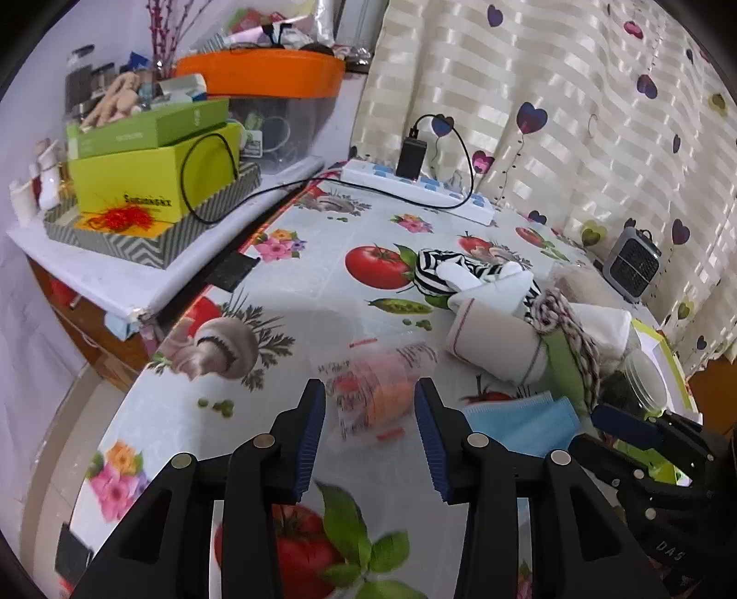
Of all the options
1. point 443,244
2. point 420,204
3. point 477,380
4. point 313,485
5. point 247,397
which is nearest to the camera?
point 313,485

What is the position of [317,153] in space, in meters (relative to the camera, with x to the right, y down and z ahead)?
(-0.109, -0.345, 0.537)

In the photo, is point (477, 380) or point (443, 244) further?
point (443, 244)

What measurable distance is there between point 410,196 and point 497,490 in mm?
427

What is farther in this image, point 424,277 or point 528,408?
point 424,277

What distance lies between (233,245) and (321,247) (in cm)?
11.2

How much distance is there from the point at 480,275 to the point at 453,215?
213 mm

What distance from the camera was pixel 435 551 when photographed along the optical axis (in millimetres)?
113

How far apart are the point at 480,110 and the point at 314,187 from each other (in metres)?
0.341

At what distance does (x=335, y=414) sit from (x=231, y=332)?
9.6 centimetres

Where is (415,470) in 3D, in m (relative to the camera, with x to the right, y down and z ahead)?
(0.028, 0.093, 0.149)

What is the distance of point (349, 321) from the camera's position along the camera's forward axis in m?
0.221

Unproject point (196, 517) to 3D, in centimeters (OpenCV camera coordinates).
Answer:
(-4.4, 5.2, 4.8)

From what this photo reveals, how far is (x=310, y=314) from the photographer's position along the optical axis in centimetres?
21.7

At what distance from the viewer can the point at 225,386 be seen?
0.528ft

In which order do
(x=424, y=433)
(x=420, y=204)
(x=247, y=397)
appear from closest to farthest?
1. (x=424, y=433)
2. (x=247, y=397)
3. (x=420, y=204)

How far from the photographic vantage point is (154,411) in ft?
0.439

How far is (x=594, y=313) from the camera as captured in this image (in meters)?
0.199

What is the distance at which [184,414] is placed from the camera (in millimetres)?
140

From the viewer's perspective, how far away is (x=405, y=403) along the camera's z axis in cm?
16.3

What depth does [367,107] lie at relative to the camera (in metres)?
0.444

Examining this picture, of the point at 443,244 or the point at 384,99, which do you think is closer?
the point at 443,244

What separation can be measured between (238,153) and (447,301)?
35.1cm
